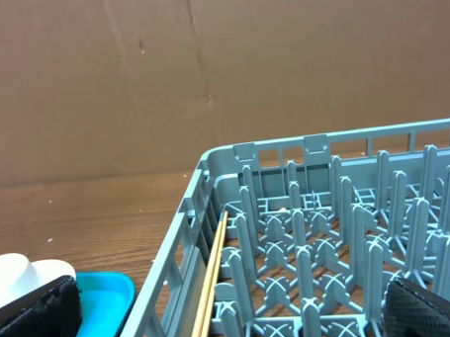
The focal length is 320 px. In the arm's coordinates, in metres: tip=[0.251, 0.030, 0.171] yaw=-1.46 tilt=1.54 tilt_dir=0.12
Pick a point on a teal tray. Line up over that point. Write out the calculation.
Teal tray: pixel (108, 295)
Going straight down, the gripper lands: below the image
Error right in the image ≈ -0.176 m
Error up in the image ≈ 0.196 m
Image right, in the arm's axes = (cos(yaw), sin(yaw)) = (cos(-1.46), sin(-1.46)) = (0.111, -0.994)
Image up, in the arm's axes = (-sin(yaw), cos(yaw)) = (0.994, 0.111)
Move = error right × image right + error up × image up = -0.176 × (0.111, -0.994) + 0.196 × (0.994, 0.111) = (0.175, 0.197) m
Goal = tip + move = (0.251, 0.030) + (0.175, 0.197) = (0.426, 0.227) m
Distance to move = √(0.175² + 0.197²) = 0.264 m
Lined up already (within 0.02 m)? 0.264 ≥ 0.02, so no
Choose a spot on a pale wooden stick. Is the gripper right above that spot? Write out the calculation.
Pale wooden stick: pixel (218, 242)
Going straight down, the gripper lands: below the image
Error right in the image ≈ -0.043 m
Error up in the image ≈ 0.225 m
Image right, in the arm's axes = (cos(yaw), sin(yaw)) = (cos(-1.46), sin(-1.46)) = (0.111, -0.994)
Image up, in the arm's axes = (-sin(yaw), cos(yaw)) = (0.994, 0.111)
Move = error right × image right + error up × image up = -0.043 × (0.111, -0.994) + 0.225 × (0.994, 0.111) = (0.219, 0.068) m
Goal = tip + move = (0.251, 0.030) + (0.219, 0.068) = (0.470, 0.098) m
Distance to move = √(0.219² + 0.068²) = 0.229 m
Lined up (within 0.02 m)? 0.229 ≥ 0.02, so no
